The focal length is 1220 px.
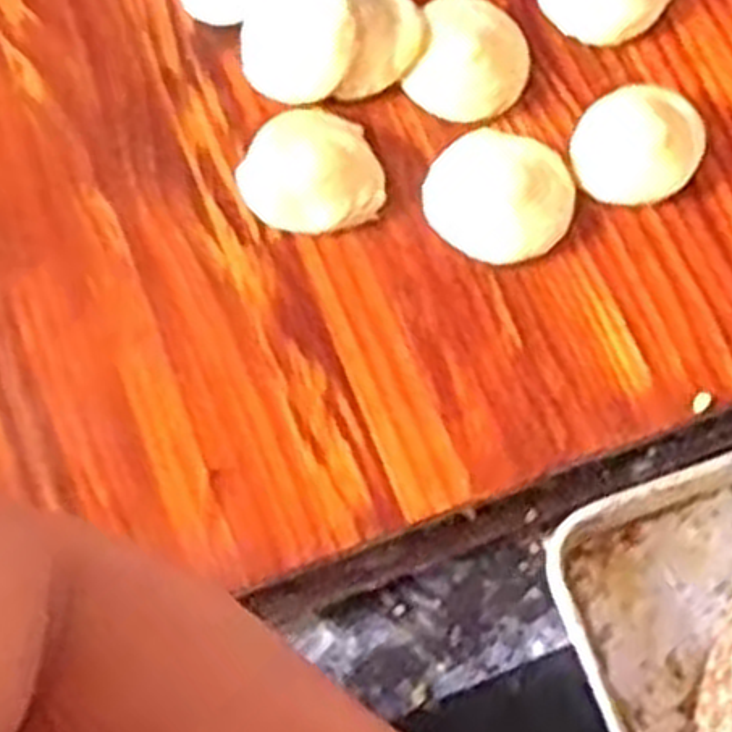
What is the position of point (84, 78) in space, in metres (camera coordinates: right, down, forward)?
(-0.179, -0.183, 0.765)

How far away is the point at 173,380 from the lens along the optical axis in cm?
70.4

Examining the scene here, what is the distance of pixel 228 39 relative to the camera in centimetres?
77.7

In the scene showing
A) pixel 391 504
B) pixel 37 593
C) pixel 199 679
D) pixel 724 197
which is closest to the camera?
pixel 37 593

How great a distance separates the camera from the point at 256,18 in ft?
2.505

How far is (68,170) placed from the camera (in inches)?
29.10

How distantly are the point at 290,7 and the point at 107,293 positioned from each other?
0.214 meters

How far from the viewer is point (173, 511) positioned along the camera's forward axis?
27.04 inches

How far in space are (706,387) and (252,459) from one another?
0.892 feet

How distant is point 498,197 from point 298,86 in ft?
0.469

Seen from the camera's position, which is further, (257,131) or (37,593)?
(257,131)

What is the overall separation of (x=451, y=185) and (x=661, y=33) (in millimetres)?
189

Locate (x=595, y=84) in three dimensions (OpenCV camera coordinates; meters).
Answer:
(0.150, -0.183, 0.786)

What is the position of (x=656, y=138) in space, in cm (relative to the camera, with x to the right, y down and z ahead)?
(17.6, -13.8, 73.1)

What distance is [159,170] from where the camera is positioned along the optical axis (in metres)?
0.740

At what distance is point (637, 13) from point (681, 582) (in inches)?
14.10

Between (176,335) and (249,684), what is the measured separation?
314 mm

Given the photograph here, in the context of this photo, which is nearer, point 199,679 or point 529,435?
point 199,679

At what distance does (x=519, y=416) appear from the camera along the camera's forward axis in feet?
2.330

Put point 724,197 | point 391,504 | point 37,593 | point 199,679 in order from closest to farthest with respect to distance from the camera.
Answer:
point 37,593 < point 199,679 < point 391,504 < point 724,197

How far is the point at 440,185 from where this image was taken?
744mm

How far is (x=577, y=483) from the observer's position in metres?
0.730
